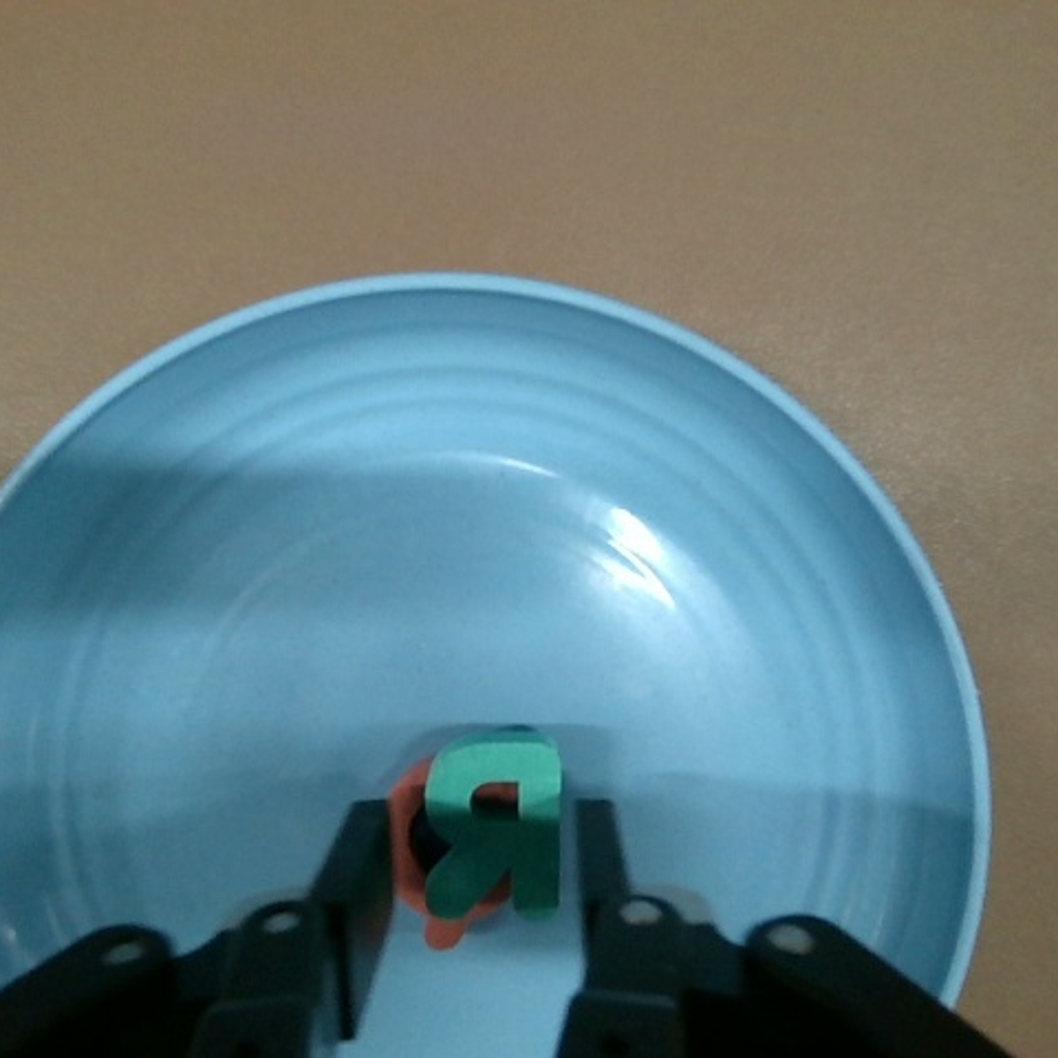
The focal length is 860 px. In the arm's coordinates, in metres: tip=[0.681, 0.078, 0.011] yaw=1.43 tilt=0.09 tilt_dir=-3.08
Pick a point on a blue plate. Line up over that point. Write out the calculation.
Blue plate: pixel (380, 519)
Where the gripper would land: (482, 842)
Error right in the picture: about -0.020 m
Error up in the picture: about 0.062 m
Picture right, in the arm's axes = (cos(yaw), sin(yaw)) = (cos(1.43), sin(1.43)) = (0.140, 0.990)
Picture up, in the arm's axes = (-sin(yaw), cos(yaw)) = (-0.990, 0.140)
Move = error right * picture right + error up * picture up = -0.020 * (0.140, 0.990) + 0.062 * (-0.990, 0.140) = (-0.064, -0.011) m
Goal = tip + move = (0.681, 0.078) + (-0.064, -0.011) = (0.617, 0.067) m
Length of the move = sqrt((-0.064)^2 + (-0.011)^2) = 0.065 m
Already lined up (within 0.02 m)? 0.065 >= 0.02, so no
